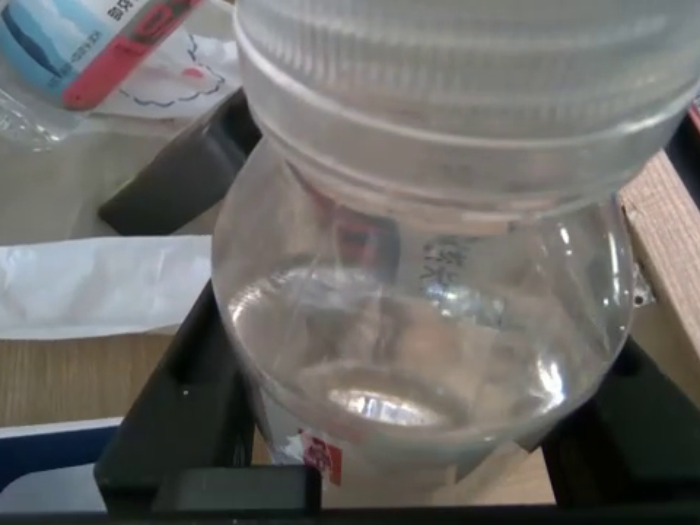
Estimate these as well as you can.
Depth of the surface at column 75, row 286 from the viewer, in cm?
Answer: 17.0 centimetres, roughly.
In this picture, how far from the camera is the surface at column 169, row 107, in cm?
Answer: 29.7 centimetres.
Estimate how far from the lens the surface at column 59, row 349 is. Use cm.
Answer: Estimated at 21.9 centimetres.
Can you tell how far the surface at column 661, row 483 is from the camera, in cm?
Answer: It's about 6.5 centimetres away.
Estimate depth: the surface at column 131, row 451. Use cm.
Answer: 7.1 centimetres, roughly.
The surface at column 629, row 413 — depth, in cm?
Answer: 7.4 centimetres.
